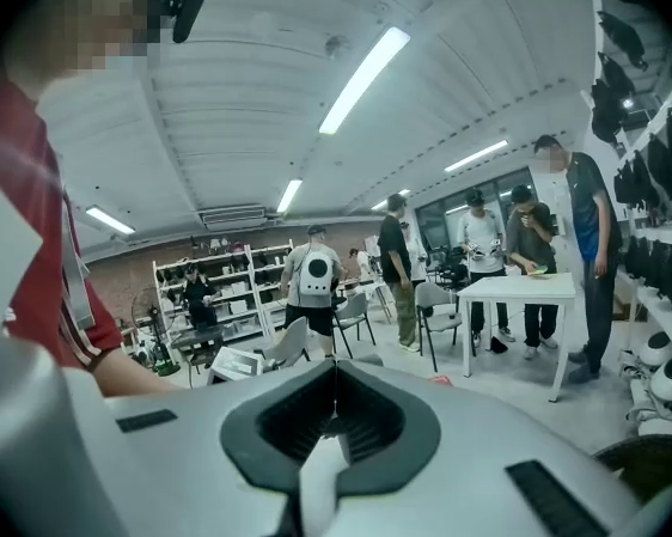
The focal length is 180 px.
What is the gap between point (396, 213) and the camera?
6.229ft

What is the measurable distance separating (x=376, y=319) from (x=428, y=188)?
3955 mm

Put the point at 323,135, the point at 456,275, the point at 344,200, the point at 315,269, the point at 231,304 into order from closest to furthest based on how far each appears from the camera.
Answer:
1. the point at 315,269
2. the point at 323,135
3. the point at 231,304
4. the point at 456,275
5. the point at 344,200

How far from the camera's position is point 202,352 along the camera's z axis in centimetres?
215.8

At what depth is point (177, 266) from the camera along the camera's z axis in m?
2.97

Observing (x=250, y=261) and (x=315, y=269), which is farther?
(x=250, y=261)

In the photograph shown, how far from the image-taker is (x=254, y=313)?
378.8 centimetres

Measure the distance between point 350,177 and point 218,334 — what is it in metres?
3.64

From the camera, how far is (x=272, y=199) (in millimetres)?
3719

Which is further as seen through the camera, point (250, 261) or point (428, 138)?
point (250, 261)

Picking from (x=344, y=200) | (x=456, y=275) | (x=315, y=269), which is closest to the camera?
(x=315, y=269)

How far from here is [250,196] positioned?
3.38 meters

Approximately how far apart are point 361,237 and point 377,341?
3612mm

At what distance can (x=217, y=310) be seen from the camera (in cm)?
335.9

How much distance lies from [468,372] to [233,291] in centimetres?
406.7

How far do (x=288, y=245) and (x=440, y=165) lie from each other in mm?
3918

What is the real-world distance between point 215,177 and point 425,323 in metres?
3.51

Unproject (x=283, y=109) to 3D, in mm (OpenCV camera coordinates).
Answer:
(-574, -1748, 1574)

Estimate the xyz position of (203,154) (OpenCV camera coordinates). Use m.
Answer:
(-1.749, -1.514, 1.857)

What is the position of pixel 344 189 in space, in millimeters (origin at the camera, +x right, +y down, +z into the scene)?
(207, -1860, 4053)

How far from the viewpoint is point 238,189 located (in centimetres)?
299.1

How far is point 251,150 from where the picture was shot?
2.10 m

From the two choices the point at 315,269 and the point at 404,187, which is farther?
the point at 404,187
